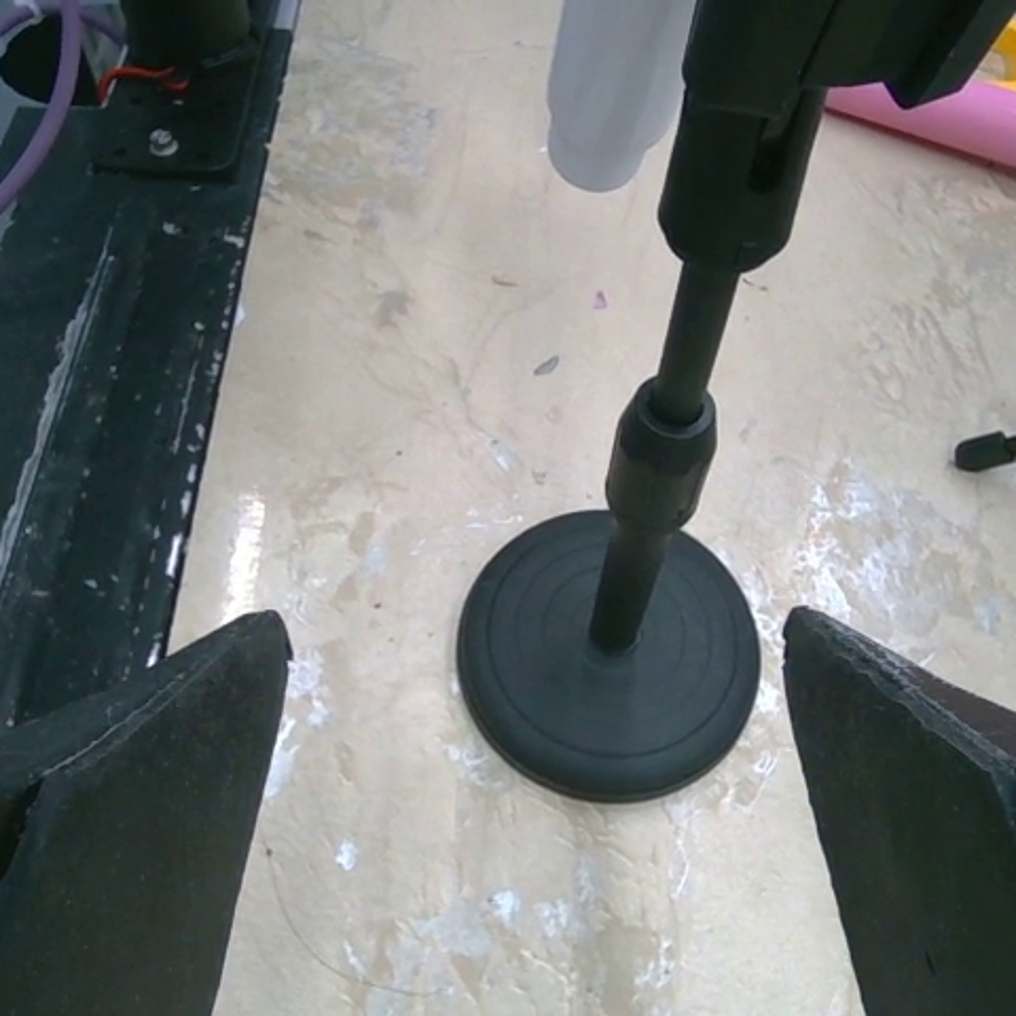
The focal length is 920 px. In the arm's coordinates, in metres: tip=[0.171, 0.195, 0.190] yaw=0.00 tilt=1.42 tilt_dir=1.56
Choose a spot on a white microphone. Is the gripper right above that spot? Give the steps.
White microphone: pixel (619, 115)
Spot straight below the gripper: (503, 915)
Gap right in the picture: about 0.018 m
Gap up in the picture: about 0.122 m
Picture right, in the arm's axes = (cos(yaw), sin(yaw)) = (cos(0.00), sin(0.00)) = (1.000, 0.000)
Picture up, in the arm's axes = (-sin(yaw), cos(yaw)) = (0.000, 1.000)
Move = gap right * picture right + gap up * picture up = 0.018 * (1.000, 0.000) + 0.122 * (0.000, 1.000) = (0.018, 0.122) m
Target = tip + move = (0.171, 0.195) + (0.018, 0.122) = (0.189, 0.317) m
Distance to move = sqrt(0.018^2 + 0.122^2) = 0.123 m
Lined up (within 0.02 m)? 0.123 >= 0.02, so no
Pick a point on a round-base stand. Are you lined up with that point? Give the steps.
Round-base stand: pixel (612, 729)
Spot straight below the gripper: (503, 915)
Gap right in the picture: about 0.036 m
Gap up in the picture: about 0.055 m
Picture right, in the arm's axes = (cos(yaw), sin(yaw)) = (cos(0.00), sin(0.00)) = (1.000, 0.000)
Picture up, in the arm's axes = (-sin(yaw), cos(yaw)) = (0.000, 1.000)
Move = gap right * picture right + gap up * picture up = 0.036 * (1.000, 0.000) + 0.055 * (0.000, 1.000) = (0.036, 0.055) m
Target = tip + move = (0.171, 0.195) + (0.036, 0.055) = (0.207, 0.250) m
Distance to move = sqrt(0.036^2 + 0.055^2) = 0.066 m
Lined up (within 0.02 m)? 0.066 >= 0.02, so no
